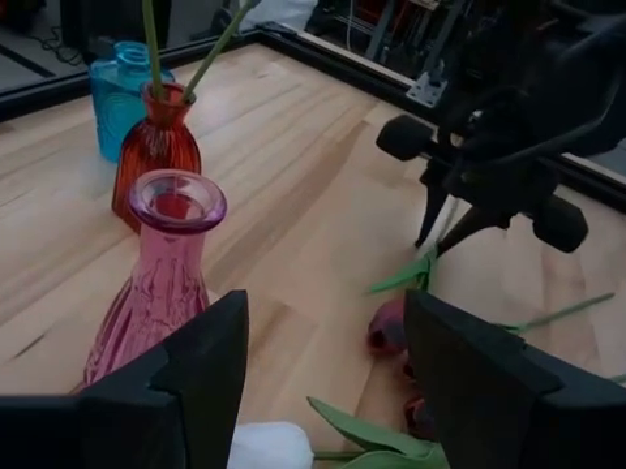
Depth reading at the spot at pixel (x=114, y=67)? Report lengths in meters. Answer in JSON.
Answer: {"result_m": 0.346}
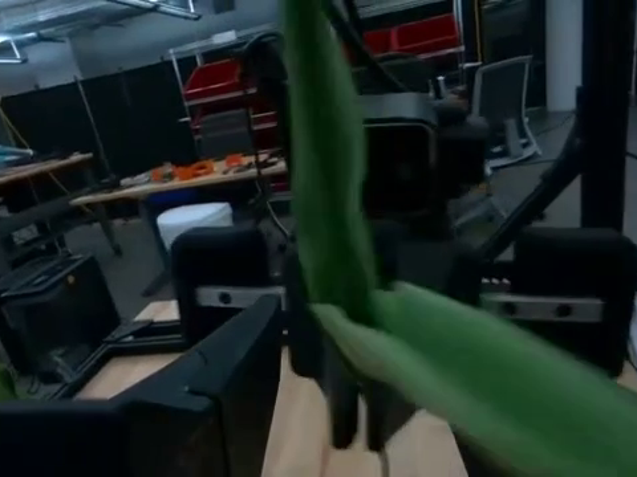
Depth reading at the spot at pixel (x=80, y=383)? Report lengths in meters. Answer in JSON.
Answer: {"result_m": 0.644}
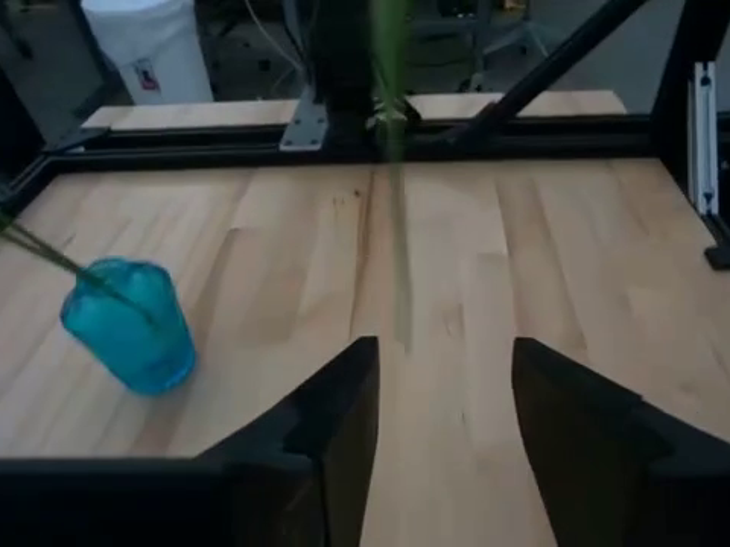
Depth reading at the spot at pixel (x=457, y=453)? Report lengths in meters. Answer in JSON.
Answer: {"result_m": 0.317}
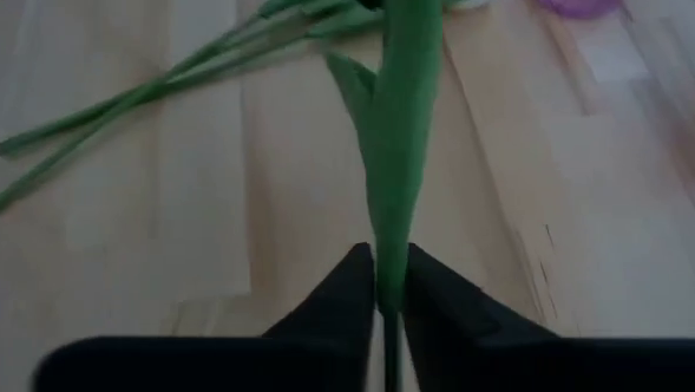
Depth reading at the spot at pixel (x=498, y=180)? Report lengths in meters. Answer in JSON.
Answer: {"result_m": 0.211}
